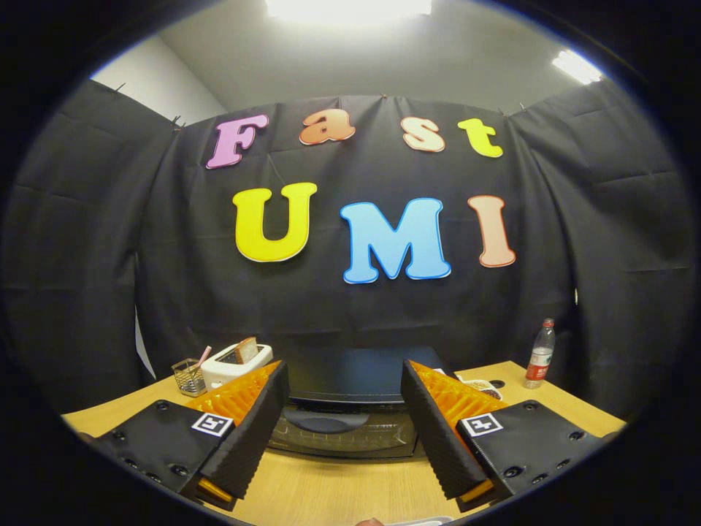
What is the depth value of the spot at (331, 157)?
830 millimeters

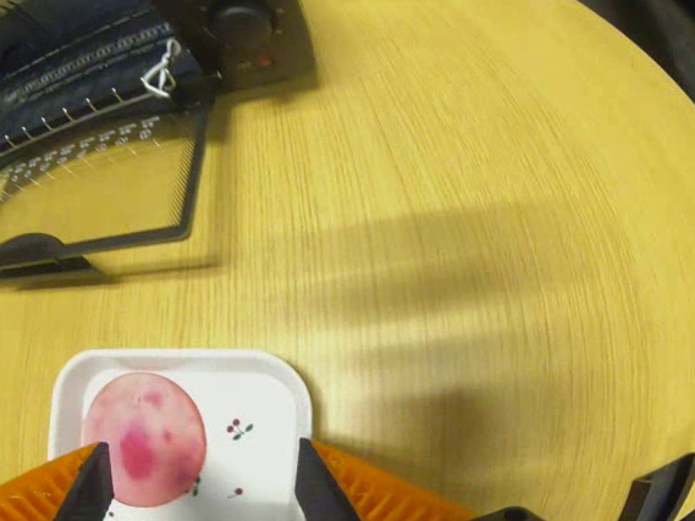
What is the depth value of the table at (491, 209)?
210 millimeters

